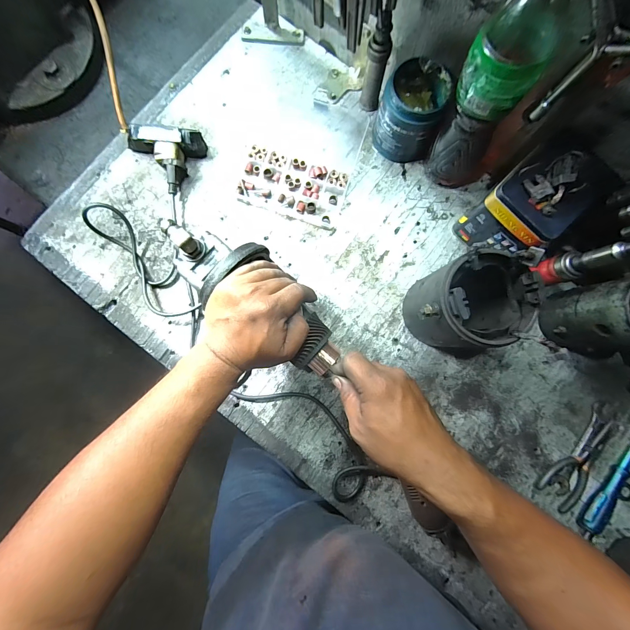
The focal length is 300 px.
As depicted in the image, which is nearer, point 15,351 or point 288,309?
point 288,309

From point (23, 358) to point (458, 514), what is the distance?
2043 millimetres

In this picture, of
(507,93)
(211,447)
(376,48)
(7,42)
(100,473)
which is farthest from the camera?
(211,447)

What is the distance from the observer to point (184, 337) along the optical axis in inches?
18.17

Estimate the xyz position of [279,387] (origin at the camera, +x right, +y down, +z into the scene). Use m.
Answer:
(-0.056, 0.112, 0.457)

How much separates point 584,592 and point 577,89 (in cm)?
48.7

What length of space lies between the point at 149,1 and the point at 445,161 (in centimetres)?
64.0

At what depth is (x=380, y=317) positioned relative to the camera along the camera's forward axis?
47.1cm

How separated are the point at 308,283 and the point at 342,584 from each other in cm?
36.4

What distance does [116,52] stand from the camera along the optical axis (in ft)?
1.794

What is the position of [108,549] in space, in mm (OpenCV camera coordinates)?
(-156, 178, 224)

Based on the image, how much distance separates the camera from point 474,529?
0.835 ft

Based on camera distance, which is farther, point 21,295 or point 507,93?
point 21,295

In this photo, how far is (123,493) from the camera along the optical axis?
238 mm

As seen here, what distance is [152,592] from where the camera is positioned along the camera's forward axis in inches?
52.09

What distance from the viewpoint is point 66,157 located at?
526 mm

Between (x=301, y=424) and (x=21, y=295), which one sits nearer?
(x=301, y=424)

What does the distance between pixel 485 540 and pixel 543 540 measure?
0.048 meters

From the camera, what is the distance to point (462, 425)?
46.1 centimetres

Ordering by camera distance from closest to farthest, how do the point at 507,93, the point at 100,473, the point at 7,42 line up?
the point at 100,473
the point at 507,93
the point at 7,42

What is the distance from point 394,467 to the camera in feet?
0.886

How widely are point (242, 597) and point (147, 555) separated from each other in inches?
54.34

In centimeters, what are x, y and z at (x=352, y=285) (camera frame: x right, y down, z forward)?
(6.0, -4.8, 47.5)
